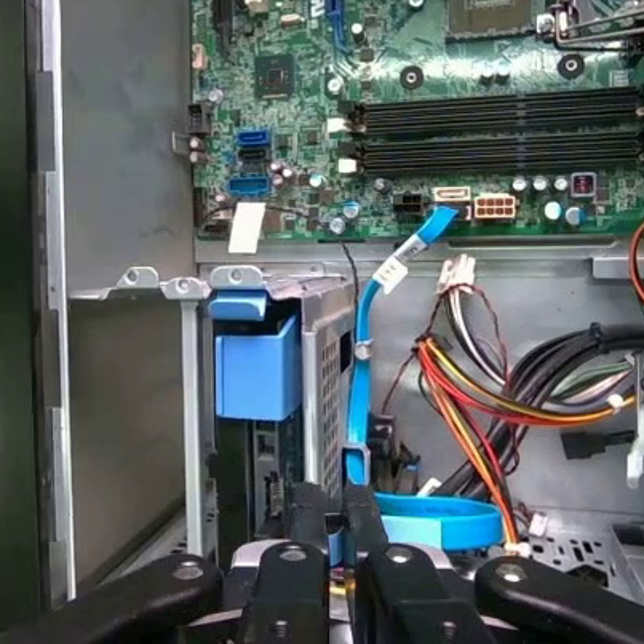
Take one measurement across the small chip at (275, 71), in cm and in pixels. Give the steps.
Physical size ≈ 2.3 cm
Opposite edges: (275, 56), (275, 98)
Size in the image = 98 − 56 = 42 px
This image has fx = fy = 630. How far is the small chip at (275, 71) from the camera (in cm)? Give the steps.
Depth = focal length × physical size / size in the image = 630 × 2.3 / 42 = 34.5 cm
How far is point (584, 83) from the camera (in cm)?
30.5
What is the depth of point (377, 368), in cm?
34.2
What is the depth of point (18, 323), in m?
0.204
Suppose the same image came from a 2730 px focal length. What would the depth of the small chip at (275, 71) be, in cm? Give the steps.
Depth = focal length × physical size / size in the image = 2730 × 2.3 / 42 = 149.5 cm
